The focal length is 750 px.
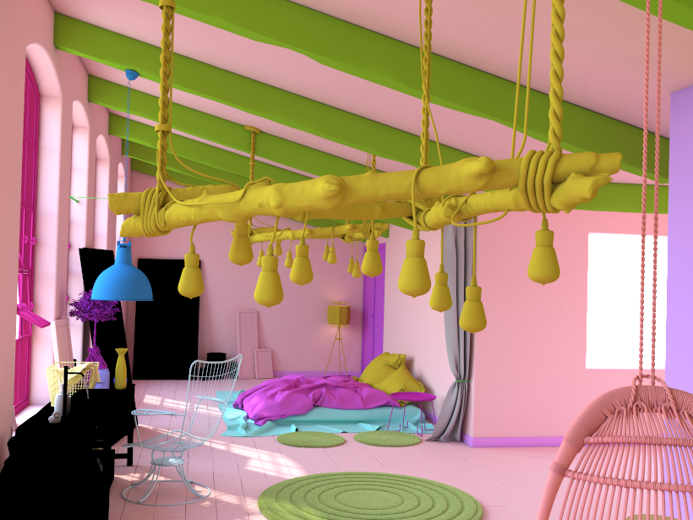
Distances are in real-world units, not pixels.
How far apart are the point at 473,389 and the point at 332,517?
133 inches

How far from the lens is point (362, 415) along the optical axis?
32.7 ft

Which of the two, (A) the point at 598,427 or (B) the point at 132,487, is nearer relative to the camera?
(A) the point at 598,427

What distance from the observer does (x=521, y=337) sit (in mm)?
8912

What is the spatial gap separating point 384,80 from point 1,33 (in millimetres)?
2438

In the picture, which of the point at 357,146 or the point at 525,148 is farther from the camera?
the point at 357,146

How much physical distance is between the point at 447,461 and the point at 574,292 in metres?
2.63

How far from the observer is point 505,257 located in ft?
29.2

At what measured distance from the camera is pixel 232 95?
6.62 m

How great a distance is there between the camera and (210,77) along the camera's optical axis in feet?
21.6

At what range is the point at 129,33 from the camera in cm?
634

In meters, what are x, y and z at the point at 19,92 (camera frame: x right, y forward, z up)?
(-2.28, 5.21, 1.17)

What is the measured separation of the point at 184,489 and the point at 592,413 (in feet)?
16.6

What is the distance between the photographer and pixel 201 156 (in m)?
10.5

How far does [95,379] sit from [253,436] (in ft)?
10.0

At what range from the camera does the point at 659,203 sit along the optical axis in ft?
24.3

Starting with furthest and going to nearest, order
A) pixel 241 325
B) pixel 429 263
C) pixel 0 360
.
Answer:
1. pixel 241 325
2. pixel 429 263
3. pixel 0 360

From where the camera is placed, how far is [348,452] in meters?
8.32

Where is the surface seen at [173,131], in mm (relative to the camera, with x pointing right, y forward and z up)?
(-2386, 10314, 1772)

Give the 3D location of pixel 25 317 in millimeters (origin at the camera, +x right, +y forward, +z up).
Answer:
(-2609, 6047, -468)

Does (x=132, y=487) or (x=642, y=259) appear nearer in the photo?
(x=642, y=259)

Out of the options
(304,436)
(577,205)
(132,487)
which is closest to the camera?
(132,487)

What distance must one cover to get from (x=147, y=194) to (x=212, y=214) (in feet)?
1.54
